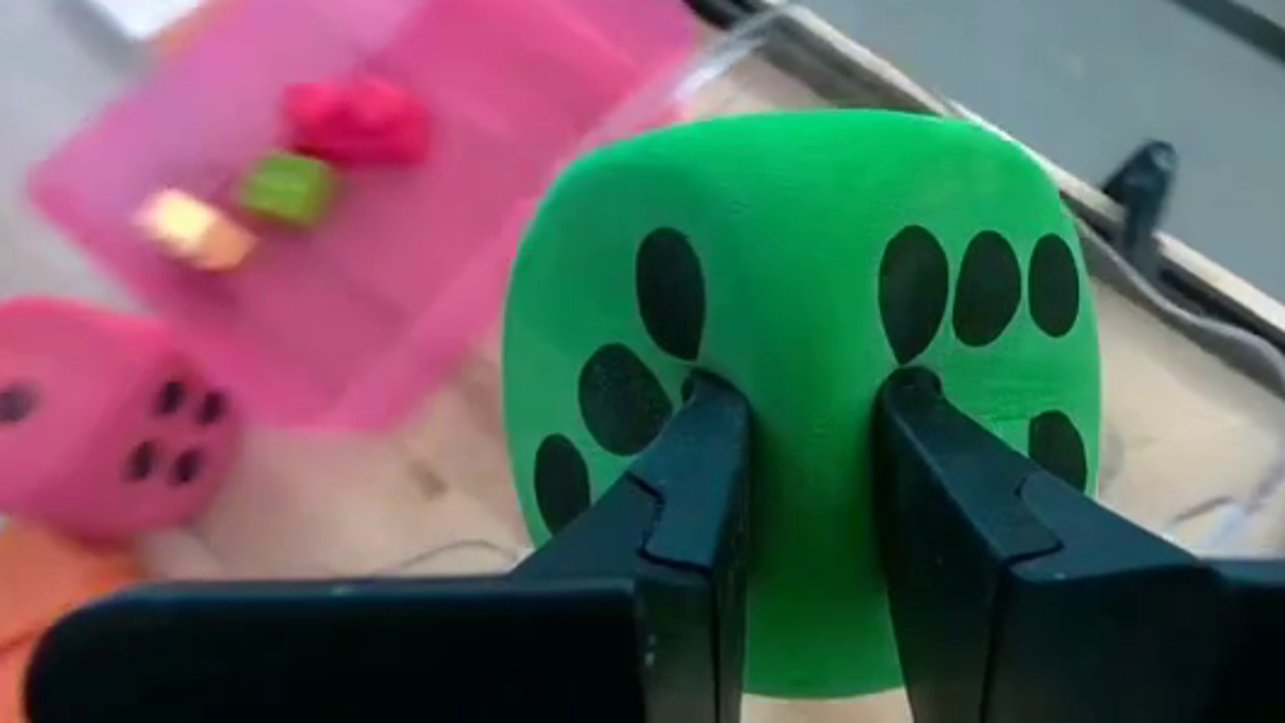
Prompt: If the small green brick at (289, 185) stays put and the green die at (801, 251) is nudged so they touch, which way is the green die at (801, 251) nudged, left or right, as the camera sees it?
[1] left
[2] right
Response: 1

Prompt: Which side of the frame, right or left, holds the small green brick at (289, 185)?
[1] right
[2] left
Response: 2

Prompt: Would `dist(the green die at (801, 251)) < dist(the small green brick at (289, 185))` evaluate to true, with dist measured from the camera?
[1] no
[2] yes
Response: 2

